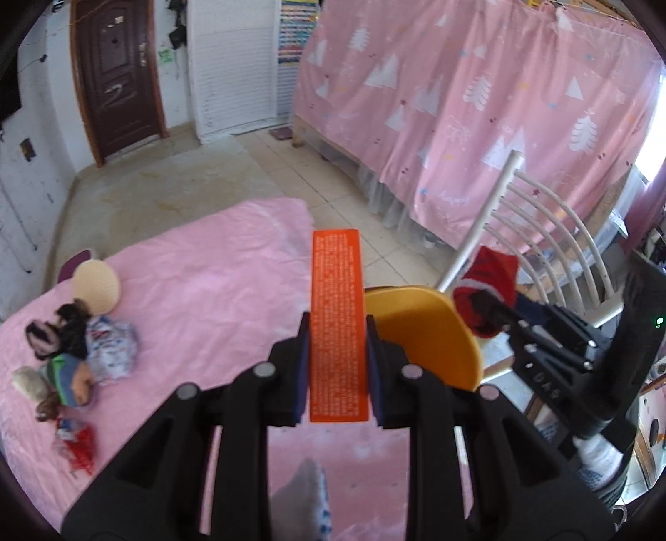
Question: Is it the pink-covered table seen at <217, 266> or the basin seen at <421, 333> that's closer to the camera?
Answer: the pink-covered table

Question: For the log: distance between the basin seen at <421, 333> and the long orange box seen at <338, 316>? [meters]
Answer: My estimate is 0.407 meters.

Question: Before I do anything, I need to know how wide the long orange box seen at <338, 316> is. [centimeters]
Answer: 2.4 centimeters

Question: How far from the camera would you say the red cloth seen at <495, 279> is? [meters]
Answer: 0.170 meters.

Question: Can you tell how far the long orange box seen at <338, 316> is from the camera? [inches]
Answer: The depth is 4.2 inches.

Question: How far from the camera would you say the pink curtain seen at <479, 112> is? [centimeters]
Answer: Looks like 84.7 centimeters.

